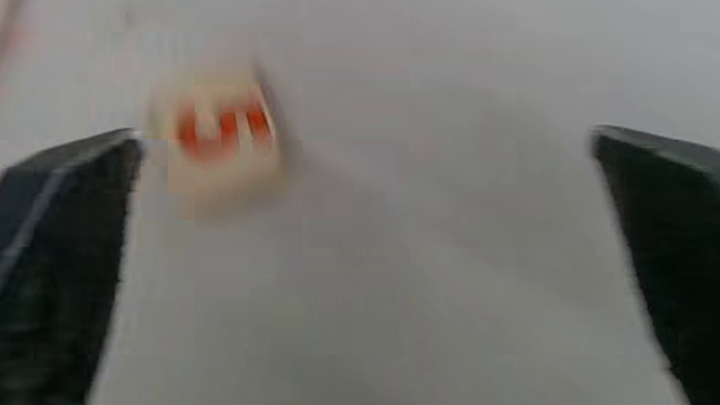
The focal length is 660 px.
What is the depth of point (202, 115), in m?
0.15
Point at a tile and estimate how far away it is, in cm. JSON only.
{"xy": [213, 128], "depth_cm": 15.1}
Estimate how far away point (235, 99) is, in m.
0.16
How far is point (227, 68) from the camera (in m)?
0.17
